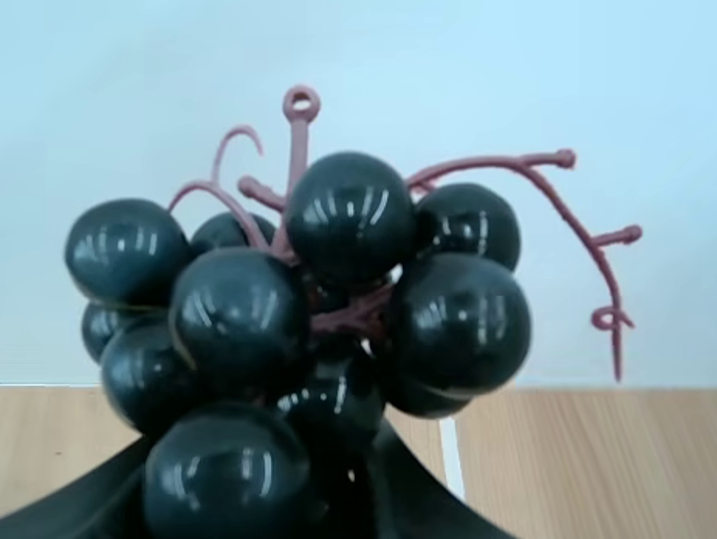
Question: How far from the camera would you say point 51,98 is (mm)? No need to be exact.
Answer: About 248 millimetres

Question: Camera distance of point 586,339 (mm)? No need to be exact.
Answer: About 440 millimetres

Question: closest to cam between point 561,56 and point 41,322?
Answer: Point 561,56

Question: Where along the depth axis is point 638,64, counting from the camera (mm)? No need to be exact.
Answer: About 247 millimetres

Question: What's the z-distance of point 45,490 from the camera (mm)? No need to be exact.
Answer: About 417 millimetres

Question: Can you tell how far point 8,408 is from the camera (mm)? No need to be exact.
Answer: About 452 millimetres

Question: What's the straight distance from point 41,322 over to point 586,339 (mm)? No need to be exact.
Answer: About 382 millimetres

